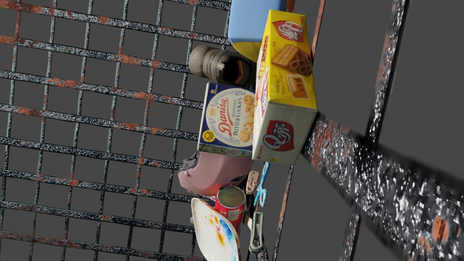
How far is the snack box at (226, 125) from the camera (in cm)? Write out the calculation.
Edge pixels: (233, 86), (222, 155)
True span parallel to the image plane ≈ 14.5 cm
Apparent span = √((233 − 222)² + (155 − 86)²) = 70 px
Focal length ≈ 380 px
Distance from the camera = focal length × true span / apparent span = 380 × 14.5 / 70 = 78.7 cm
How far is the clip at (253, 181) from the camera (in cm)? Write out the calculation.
Edge pixels: (254, 170), (249, 194)
True span parallel to the image plane ≈ 5.3 cm
Apparent span = √((254 − 249)² + (194 − 170)²) = 25 px
Distance from the camera = focal length × true span / apparent span = 380 × 5.3 / 25 = 80.6 cm
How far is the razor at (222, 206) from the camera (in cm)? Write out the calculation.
Edge pixels: (190, 220), (255, 220)
True span parallel to the image plane ≈ 16.5 cm
Apparent span = 255 − 190 = 65 px
Distance from the camera = focal length × true span / apparent span = 380 × 16.5 / 65 = 96.5 cm
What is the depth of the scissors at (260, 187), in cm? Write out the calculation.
Edge pixels: (268, 162), (260, 205)
True span parallel to the image plane ≈ 8.8 cm
Apparent span = √((268 − 260)² + (205 − 162)²) = 44 px
Distance from the camera = focal length × true span / apparent span = 380 × 8.8 / 44 = 76.0 cm
